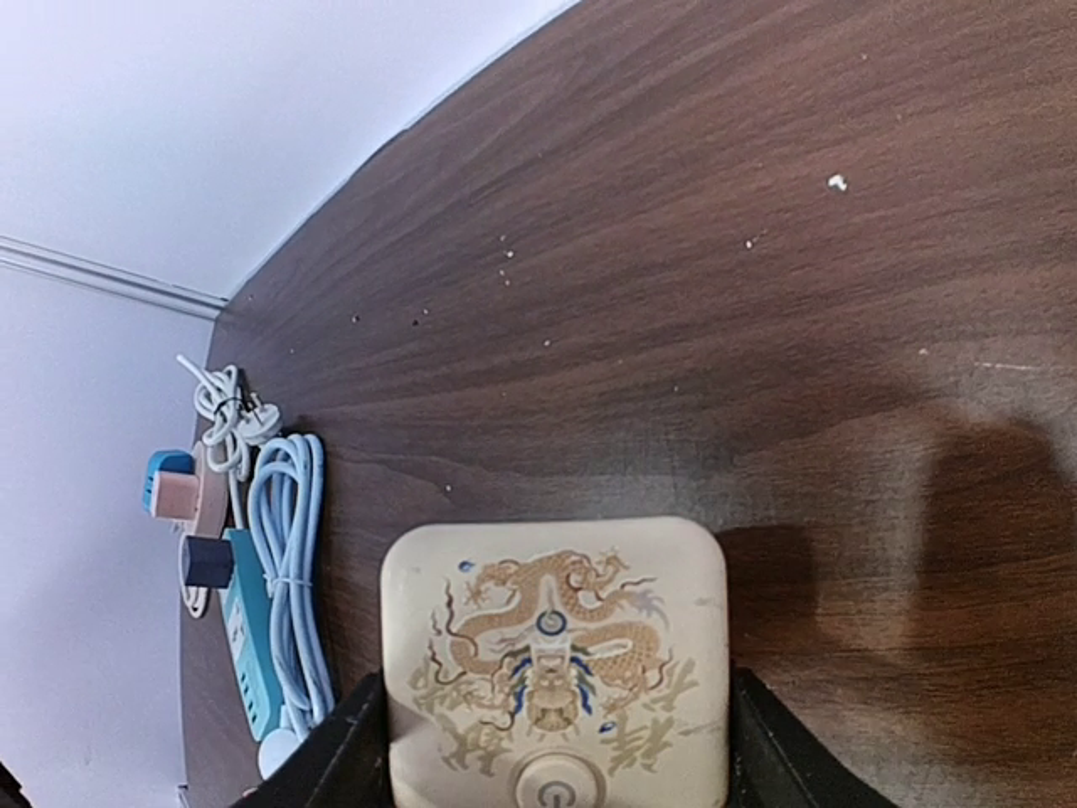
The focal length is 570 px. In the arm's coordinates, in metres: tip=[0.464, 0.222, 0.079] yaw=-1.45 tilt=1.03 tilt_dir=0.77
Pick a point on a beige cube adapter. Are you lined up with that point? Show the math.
Beige cube adapter: at (559, 648)
Spot straight below the gripper: (556, 705)
Gap right in the image ~ 0.011 m
Gap up in the image ~ 0.012 m
Image right, in the arm's axes = (cos(yaw), sin(yaw)) = (cos(-1.45), sin(-1.45)) = (0.121, -0.993)
Image up, in the arm's axes = (-sin(yaw), cos(yaw)) = (0.993, 0.121)
Move = gap right * image right + gap up * image up = 0.011 * (0.121, -0.993) + 0.012 * (0.993, 0.121) = (0.013, -0.009) m
Target = tip + move = (0.464, 0.222) + (0.013, -0.009) = (0.477, 0.213) m
Distance to move = sqrt(0.013**2 + (-0.009)**2) = 0.016 m
Lined up (within 0.02 m)? 0.016 < 0.02, so yes
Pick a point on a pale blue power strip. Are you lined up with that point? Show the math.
Pale blue power strip: at (244, 601)
Spot straight below the gripper: (556, 705)
Gap right in the image ~ -0.310 m
Gap up in the image ~ 0.008 m
Image right, in the arm's axes = (cos(yaw), sin(yaw)) = (cos(-1.45), sin(-1.45)) = (0.121, -0.993)
Image up, in the arm's axes = (-sin(yaw), cos(yaw)) = (0.993, 0.121)
Move = gap right * image right + gap up * image up = -0.310 * (0.121, -0.993) + 0.008 * (0.993, 0.121) = (-0.030, 0.309) m
Target = tip + move = (0.464, 0.222) + (-0.030, 0.309) = (0.434, 0.531) m
Distance to move = sqrt((-0.030)**2 + 0.309**2) = 0.310 m
Lined up (within 0.02 m)? 0.310 >= 0.02, so no
